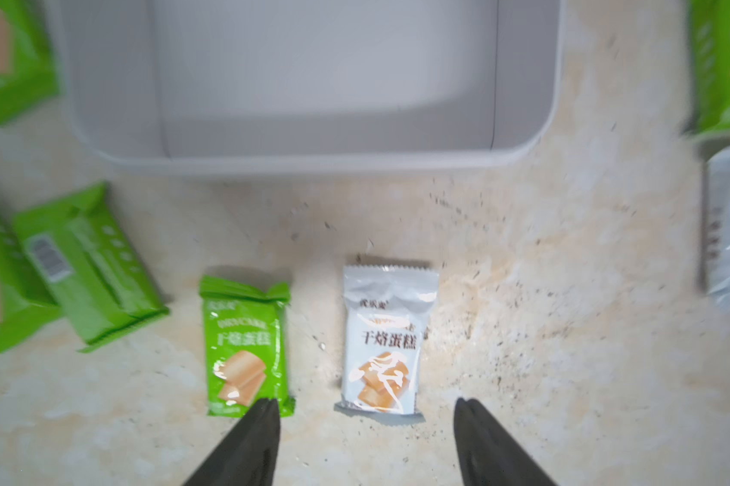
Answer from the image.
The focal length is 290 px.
Need the left-right offset of the shallow white plastic storage box at (242, 72) wrt the fingertips. [inches] No need to be exact. Estimate: 2 inches left.
To center the gripper on the white packet at (389, 293), go left or right? I'm going with right.
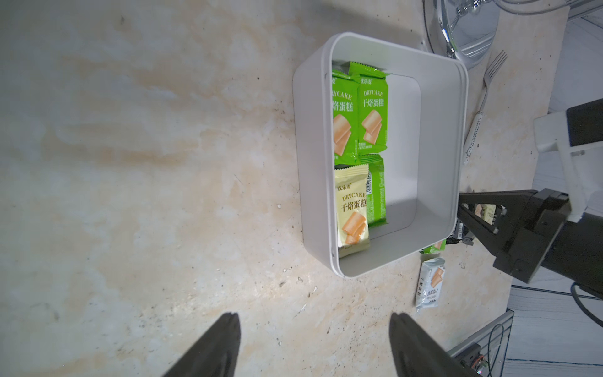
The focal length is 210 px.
Need the left-right offset of the shallow white plastic storage box at (428, 77) wrt the fingertips. [inches] No need to be exact. Estimate: 5 inches right.
To center the gripper on the cream packet at (350, 177), go left or right? I'm going with right.
